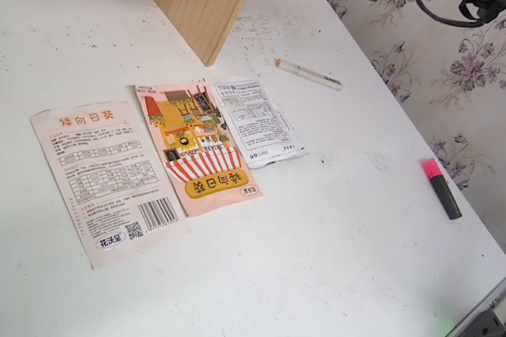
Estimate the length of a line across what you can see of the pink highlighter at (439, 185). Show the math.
Actual span ≈ 10.8 cm
Opposite edges: (426, 159), (456, 218)
Span in the image = √((456 − 426)² + (218 − 159)²) = 66 px
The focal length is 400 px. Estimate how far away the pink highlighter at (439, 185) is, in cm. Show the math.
Distance = focal length × actual span / span in the image = 400 × 10.8 / 66 = 65.5 cm
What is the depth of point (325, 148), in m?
0.607
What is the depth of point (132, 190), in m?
0.430
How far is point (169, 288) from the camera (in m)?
0.398
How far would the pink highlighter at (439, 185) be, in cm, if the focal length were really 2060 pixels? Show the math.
Distance = focal length × actual span / span in the image = 2060 × 10.8 / 66 = 337.1 cm
